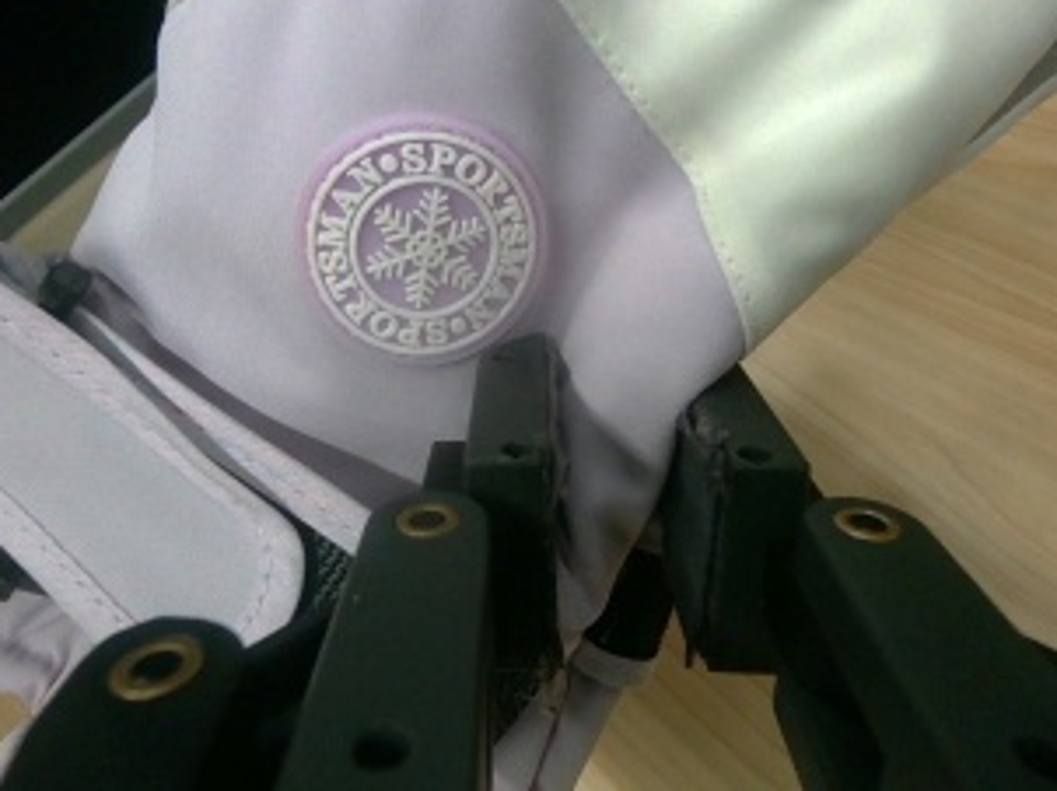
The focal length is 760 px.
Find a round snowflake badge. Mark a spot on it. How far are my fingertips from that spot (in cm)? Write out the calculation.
Where the fingertips would meet: pixel (587, 414), depth ≈ 11.2 cm
Round snowflake badge: pixel (425, 243), depth ≈ 8.4 cm
Forward = object depth - fingertip depth = 8.4 - 11.2 = -2.8 cm
Right of the fingertips ≈ -2.0 cm
Down from the fingertips ≈ -2.0 cm
Total distance = sqrt(forward^2 + right^2 + down^2) = sqrt((-2.8)^2 + (-2.0)^2 + (-2.0)^2) = 4.0 cm
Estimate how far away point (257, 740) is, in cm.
5.8
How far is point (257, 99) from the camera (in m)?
0.081
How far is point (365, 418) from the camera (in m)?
0.092
